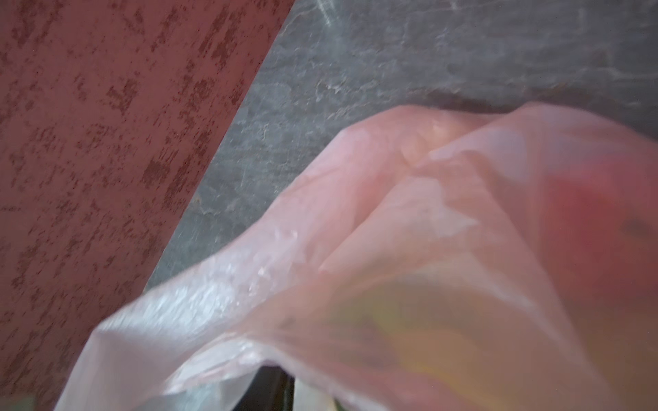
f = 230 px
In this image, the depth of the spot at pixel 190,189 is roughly 0.406 metres.
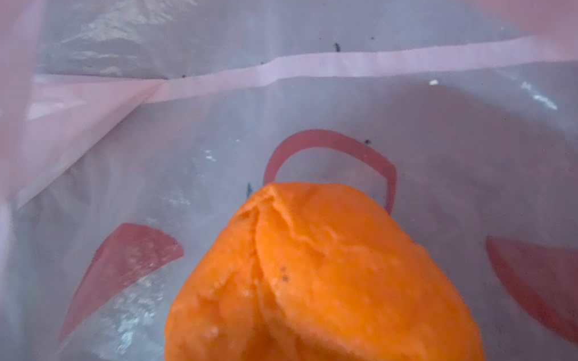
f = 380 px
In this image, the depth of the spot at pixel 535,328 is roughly 0.118 metres.
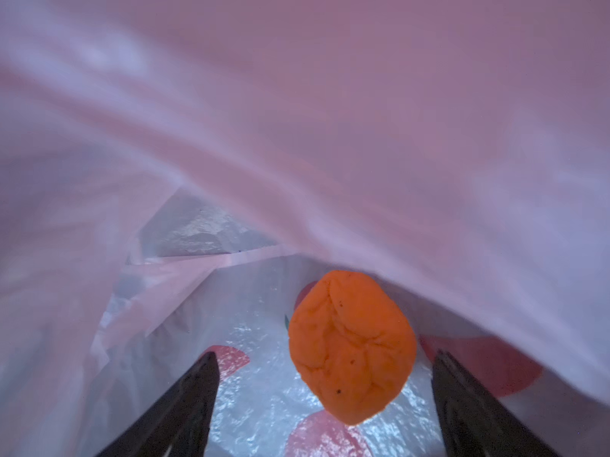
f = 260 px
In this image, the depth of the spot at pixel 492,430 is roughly 0.062 metres.
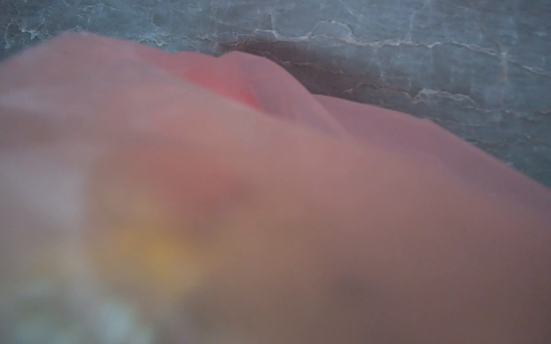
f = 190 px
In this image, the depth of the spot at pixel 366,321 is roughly 0.068 metres.
